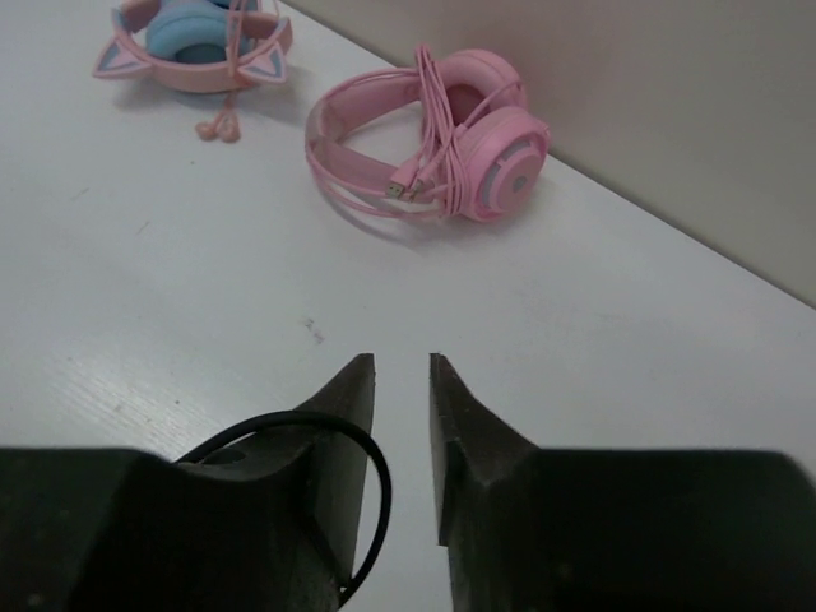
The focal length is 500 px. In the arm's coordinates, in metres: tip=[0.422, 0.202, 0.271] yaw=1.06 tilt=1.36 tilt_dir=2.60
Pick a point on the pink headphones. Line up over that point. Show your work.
Pink headphones: at (477, 162)
Where the gripper would land: (358, 486)
Error right in the image ≈ 0.077 m
Error up in the image ≈ 0.243 m
Image right, in the arm's axes = (cos(yaw), sin(yaw)) = (cos(1.06), sin(1.06)) = (0.489, 0.872)
Image up, in the arm's axes = (-sin(yaw), cos(yaw)) = (-0.872, 0.489)
Move = error right × image right + error up × image up = 0.077 × (0.489, 0.872) + 0.243 × (-0.872, 0.489) = (-0.174, 0.186) m
Goal = tip + move = (0.422, 0.202) + (-0.174, 0.186) = (0.248, 0.388) m
Distance to move = √((-0.174)² + 0.186²) = 0.255 m
Lined up to begin with (within 0.02 m)? 0.255 ≥ 0.02, so no
